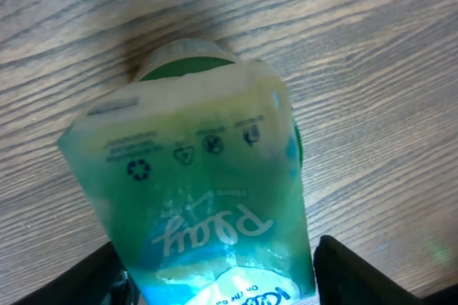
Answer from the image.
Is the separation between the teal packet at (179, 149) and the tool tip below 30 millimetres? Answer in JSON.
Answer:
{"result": false}
